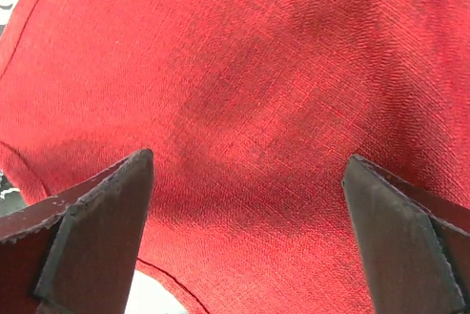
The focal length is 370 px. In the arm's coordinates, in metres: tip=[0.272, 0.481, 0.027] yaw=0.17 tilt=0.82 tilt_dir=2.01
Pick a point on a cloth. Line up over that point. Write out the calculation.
Cloth: at (258, 33)
Going straight down, the gripper lands at: (252, 157)
Gap right in the picture ≈ 0.003 m
Gap up in the picture ≈ 0.052 m
Picture right, in the arm's axes = (cos(yaw), sin(yaw)) = (cos(0.17), sin(0.17)) = (0.986, 0.169)
Picture up, in the arm's axes = (-sin(yaw), cos(yaw)) = (-0.169, 0.986)
Move = gap right × picture right + gap up × picture up = 0.003 × (0.986, 0.169) + 0.052 × (-0.169, 0.986) = (-0.006, 0.052) m
New position = tip + move = (0.272, 0.481) + (-0.006, 0.052) = (0.266, 0.533) m
Length of the move = √((-0.006)² + 0.052²) = 0.052 m
Lined up before moving (within 0.02 m)? 0.052 ≥ 0.02, so no
